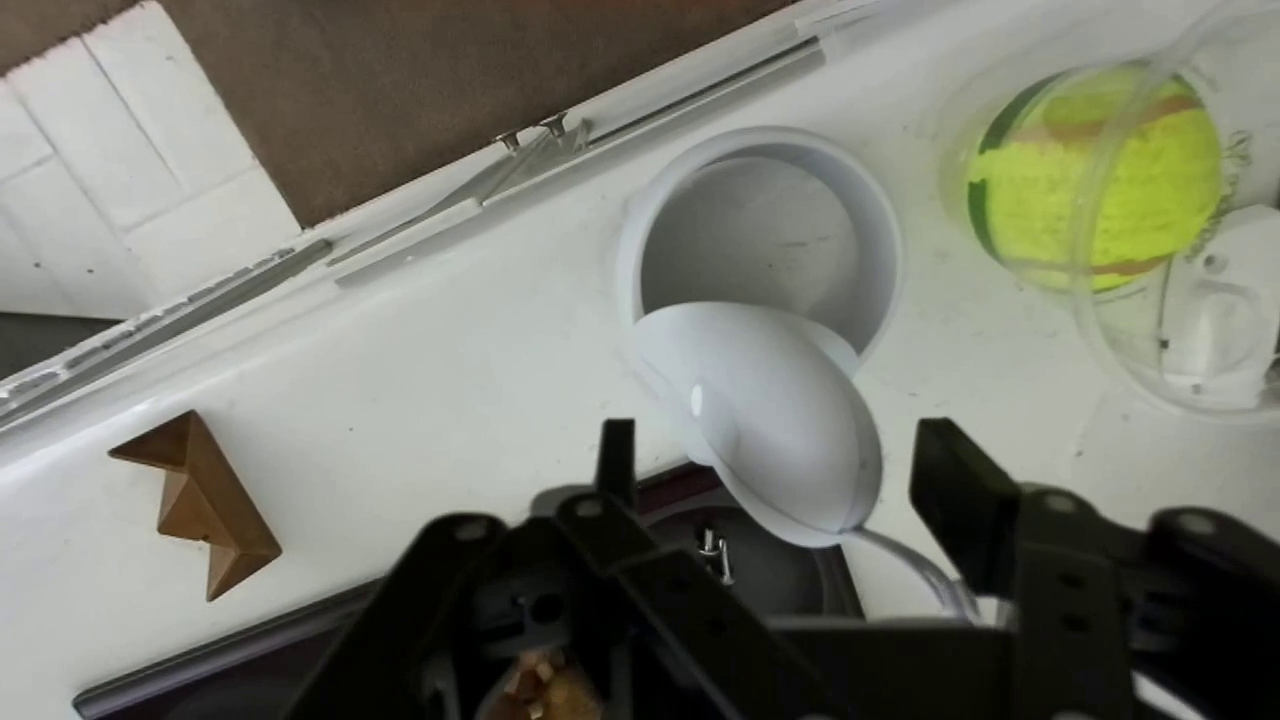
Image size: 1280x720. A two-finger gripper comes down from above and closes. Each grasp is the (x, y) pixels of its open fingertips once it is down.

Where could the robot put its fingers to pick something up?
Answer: [[151, 518], [265, 478]]

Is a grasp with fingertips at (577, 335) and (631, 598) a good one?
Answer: No

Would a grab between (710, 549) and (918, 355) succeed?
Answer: Yes

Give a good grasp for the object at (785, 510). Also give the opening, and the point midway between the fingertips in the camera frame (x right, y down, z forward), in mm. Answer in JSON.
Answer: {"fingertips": [[646, 397], [918, 409]], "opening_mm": 66, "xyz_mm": [33, 9, 172]}

